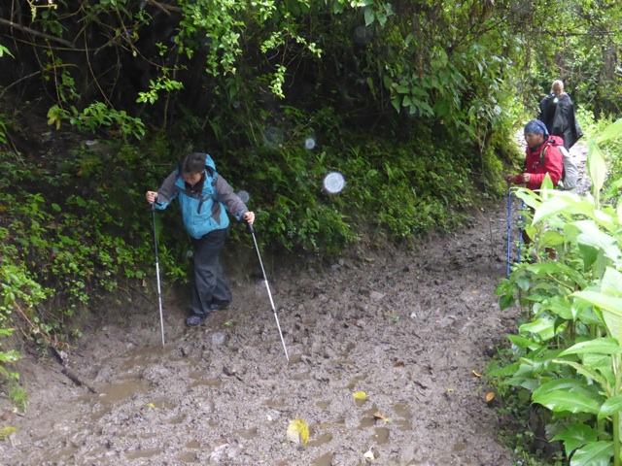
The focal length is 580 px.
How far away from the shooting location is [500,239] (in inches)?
389

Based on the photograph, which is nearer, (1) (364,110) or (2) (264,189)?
(2) (264,189)

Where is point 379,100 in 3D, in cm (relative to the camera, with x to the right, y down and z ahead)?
(126, -244, 1073)

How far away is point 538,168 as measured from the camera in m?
6.75

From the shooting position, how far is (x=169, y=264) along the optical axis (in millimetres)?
6941

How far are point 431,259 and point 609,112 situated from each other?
13.8 metres

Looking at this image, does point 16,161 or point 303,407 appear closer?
point 303,407

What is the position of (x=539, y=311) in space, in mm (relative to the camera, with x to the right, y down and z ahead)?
(1663, 569, 4230)

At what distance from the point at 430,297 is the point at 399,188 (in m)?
3.30

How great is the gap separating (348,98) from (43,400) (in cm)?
737

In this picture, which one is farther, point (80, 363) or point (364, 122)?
point (364, 122)

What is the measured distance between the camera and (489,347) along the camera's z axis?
589 cm

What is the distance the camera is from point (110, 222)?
22.2ft

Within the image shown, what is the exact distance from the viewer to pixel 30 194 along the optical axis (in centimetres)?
641

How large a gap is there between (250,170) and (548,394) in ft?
18.5

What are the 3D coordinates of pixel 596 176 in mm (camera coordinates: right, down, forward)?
(1615, -322, 3297)

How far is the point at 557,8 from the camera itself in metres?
9.06

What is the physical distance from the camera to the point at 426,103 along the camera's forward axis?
8.59 meters

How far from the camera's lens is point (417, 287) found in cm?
786

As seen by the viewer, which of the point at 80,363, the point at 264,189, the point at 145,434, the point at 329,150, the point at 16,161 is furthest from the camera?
the point at 329,150

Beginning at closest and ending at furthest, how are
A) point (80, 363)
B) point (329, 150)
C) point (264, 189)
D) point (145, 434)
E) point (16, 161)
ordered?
1. point (145, 434)
2. point (80, 363)
3. point (16, 161)
4. point (264, 189)
5. point (329, 150)

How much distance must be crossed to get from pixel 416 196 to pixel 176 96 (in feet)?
15.3

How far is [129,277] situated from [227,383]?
1932 millimetres
